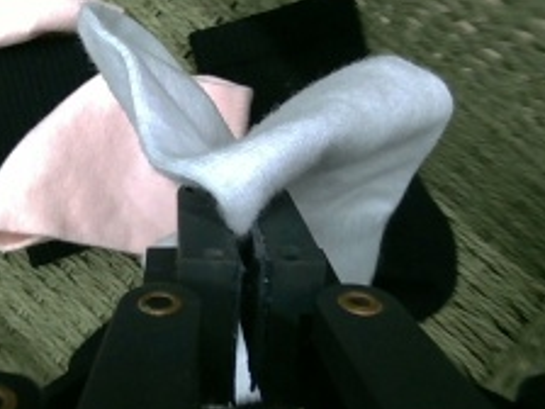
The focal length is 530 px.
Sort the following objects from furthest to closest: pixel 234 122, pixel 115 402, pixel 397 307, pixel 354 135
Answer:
pixel 234 122
pixel 354 135
pixel 397 307
pixel 115 402

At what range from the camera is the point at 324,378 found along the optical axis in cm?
7.5

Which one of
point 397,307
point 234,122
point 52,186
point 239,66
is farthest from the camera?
point 239,66

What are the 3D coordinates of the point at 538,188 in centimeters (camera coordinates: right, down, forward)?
(11.0, -0.7, 24.5)

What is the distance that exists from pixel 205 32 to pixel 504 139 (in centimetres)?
13.7

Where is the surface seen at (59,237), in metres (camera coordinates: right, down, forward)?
(-0.081, 0.013, 0.191)

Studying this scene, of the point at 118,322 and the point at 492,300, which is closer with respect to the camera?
the point at 118,322

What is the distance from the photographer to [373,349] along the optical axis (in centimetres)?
6.6

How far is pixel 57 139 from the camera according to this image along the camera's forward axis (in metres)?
0.192

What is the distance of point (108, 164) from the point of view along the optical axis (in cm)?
19.5

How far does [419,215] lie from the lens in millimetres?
233

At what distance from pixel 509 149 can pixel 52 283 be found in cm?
20.7

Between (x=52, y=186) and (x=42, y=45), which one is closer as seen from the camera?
(x=52, y=186)

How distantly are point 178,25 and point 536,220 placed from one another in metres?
0.176

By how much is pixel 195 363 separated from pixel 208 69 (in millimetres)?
183

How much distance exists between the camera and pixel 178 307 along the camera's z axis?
0.236 ft

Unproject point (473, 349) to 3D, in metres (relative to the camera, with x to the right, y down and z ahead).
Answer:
(0.082, 0.060, 0.239)

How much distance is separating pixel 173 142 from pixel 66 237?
4.28 inches

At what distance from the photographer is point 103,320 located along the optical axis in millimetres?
224

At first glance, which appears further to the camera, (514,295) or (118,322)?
(514,295)

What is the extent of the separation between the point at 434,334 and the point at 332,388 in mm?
178

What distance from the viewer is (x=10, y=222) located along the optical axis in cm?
18.0

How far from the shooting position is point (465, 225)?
242 mm
